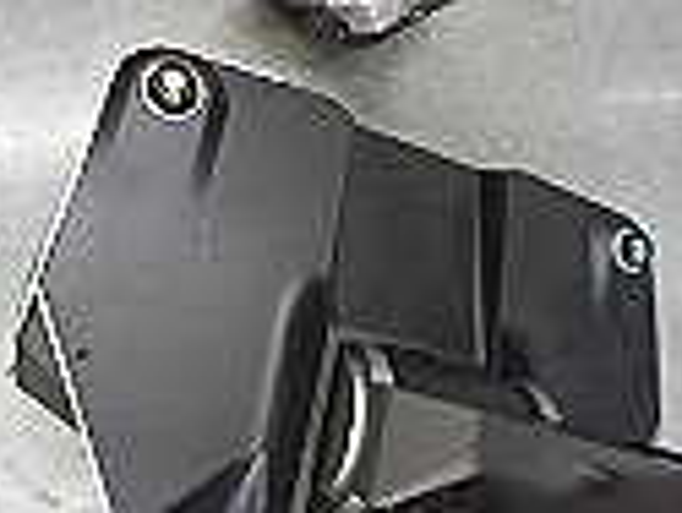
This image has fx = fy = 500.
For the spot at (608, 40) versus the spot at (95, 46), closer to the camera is the spot at (95, 46).
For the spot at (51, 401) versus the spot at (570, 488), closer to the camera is the spot at (570, 488).
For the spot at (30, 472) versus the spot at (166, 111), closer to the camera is the spot at (166, 111).
